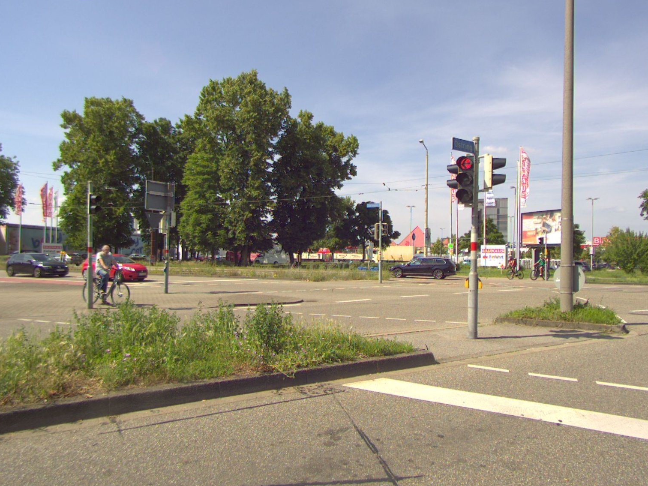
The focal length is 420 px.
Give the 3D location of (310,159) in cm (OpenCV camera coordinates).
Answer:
(-172, -951, 5026)

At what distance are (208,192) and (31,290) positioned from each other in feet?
114

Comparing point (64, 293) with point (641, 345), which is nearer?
point (641, 345)

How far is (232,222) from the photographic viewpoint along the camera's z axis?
47605 millimetres

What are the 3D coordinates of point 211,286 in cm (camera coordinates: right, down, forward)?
(-500, 184, 1851)

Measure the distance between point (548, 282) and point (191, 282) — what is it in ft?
51.1

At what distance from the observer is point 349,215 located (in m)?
55.3

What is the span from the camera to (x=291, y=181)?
158ft

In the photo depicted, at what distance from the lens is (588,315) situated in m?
8.82

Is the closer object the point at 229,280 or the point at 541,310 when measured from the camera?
the point at 541,310

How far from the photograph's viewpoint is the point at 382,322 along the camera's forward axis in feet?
29.4

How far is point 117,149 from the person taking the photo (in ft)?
177

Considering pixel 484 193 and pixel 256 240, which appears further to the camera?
pixel 256 240

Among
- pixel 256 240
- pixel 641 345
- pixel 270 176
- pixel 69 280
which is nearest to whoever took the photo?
pixel 641 345

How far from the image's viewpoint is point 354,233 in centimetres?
5690

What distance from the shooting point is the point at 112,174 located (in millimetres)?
62852

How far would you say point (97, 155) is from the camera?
52819 millimetres

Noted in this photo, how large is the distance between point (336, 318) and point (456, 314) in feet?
9.89

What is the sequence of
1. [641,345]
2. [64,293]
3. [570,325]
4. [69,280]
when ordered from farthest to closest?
[69,280] → [64,293] → [570,325] → [641,345]

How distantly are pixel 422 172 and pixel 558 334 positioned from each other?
30999 millimetres

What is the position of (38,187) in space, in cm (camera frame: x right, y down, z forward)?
(-4374, -822, 6252)

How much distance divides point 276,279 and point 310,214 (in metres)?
38.0

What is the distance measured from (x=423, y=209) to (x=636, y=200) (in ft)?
69.2
